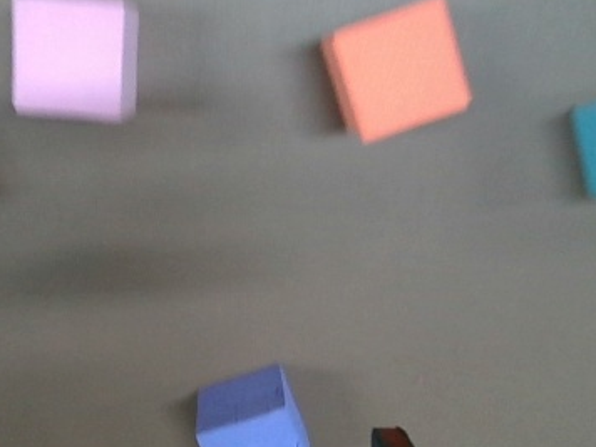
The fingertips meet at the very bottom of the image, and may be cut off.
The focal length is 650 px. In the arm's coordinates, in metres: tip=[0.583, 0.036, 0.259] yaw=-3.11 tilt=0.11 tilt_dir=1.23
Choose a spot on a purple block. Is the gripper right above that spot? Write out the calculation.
Purple block: at (72, 56)
Spot straight below the gripper: (220, 204)
Error right in the image ≈ -0.075 m
Error up in the image ≈ 0.095 m
Image right, in the arm's axes = (cos(yaw), sin(yaw)) = (cos(-3.11), sin(-3.11)) = (-1.000, -0.032)
Image up, in the arm's axes = (-sin(yaw), cos(yaw)) = (0.032, -1.000)
Move = error right * image right + error up * image up = -0.075 * (-1.000, -0.032) + 0.095 * (0.032, -1.000) = (0.078, -0.093) m
Goal = tip + move = (0.583, 0.036) + (0.078, -0.093) = (0.661, -0.057) m
Length of the move = sqrt(0.078^2 + (-0.093)^2) = 0.121 m
Lined up (within 0.02 m)? 0.121 >= 0.02, so no
